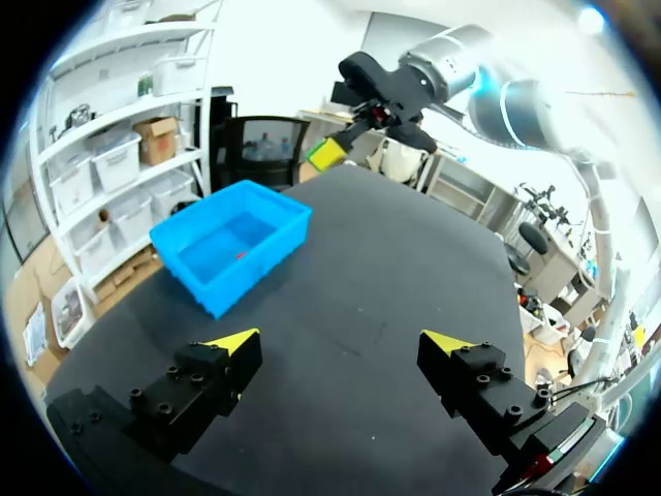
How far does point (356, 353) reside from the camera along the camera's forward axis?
0.866 feet

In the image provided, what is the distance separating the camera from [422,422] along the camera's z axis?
0.655ft

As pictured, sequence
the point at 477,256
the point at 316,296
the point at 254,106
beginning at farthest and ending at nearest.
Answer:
the point at 254,106
the point at 477,256
the point at 316,296

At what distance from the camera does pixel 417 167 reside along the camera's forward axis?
1.982m

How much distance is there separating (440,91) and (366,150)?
3024 mm

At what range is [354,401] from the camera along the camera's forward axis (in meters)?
0.213

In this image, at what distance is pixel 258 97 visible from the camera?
5.652ft

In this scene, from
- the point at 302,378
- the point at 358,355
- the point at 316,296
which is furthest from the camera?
the point at 316,296

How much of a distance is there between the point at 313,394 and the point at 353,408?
0.050 meters

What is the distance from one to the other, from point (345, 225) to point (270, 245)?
228 millimetres

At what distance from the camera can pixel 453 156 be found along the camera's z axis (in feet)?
6.808

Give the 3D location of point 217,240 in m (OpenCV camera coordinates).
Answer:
(-0.222, -0.023, 0.351)

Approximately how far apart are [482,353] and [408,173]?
2123mm

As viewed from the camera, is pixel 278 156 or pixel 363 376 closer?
pixel 363 376

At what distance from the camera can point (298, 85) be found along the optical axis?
2068 millimetres

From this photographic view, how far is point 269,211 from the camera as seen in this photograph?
40.0 cm

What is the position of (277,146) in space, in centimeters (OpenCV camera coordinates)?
(-33.6, -57.4, 104.1)

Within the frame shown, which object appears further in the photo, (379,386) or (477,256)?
(477,256)

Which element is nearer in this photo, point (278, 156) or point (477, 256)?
point (477, 256)

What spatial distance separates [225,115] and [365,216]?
1.577 m

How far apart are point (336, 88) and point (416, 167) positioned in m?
1.791

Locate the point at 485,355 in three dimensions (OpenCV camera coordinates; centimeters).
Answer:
(5.6, 4.0, 6.3)

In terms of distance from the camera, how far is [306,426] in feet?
0.586
